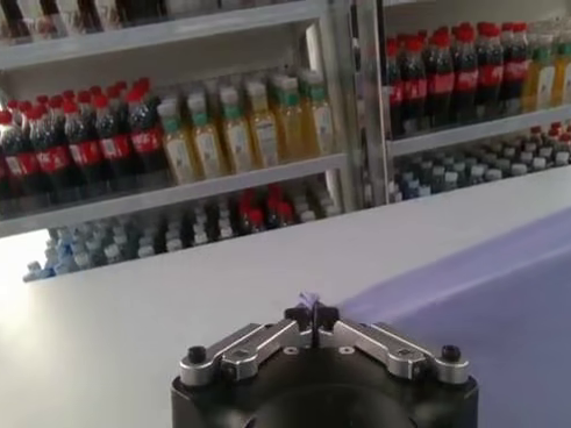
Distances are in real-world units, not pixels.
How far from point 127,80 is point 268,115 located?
19.24 inches

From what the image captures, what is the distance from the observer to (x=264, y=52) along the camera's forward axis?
3.822ft

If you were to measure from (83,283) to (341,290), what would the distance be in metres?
0.28

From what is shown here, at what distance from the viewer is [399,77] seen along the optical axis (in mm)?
945

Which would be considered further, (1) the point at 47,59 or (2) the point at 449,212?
(1) the point at 47,59

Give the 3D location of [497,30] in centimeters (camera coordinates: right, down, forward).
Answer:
(53.8, -46.5, 95.7)

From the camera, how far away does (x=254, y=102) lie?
2.995 feet

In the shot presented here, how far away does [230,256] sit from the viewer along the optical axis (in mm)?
414

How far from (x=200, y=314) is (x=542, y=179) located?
44.0cm

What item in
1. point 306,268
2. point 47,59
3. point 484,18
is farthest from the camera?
point 484,18

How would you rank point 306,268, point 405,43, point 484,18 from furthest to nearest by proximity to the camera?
1. point 484,18
2. point 405,43
3. point 306,268

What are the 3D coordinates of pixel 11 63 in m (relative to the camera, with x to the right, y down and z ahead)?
(-0.572, -0.313, 0.793)

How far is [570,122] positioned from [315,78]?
35.80 inches

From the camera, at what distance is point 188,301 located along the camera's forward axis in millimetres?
349

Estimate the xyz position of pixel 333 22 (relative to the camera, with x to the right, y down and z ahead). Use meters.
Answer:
(0.112, -0.449, 0.892)

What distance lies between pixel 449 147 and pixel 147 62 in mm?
991

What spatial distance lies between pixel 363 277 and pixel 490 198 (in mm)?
214

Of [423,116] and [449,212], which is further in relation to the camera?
[423,116]

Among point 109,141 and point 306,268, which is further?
point 109,141

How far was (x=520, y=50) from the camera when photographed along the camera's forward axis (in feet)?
3.19

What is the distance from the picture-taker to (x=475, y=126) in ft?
3.27

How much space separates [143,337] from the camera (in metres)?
0.31

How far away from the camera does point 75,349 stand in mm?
311
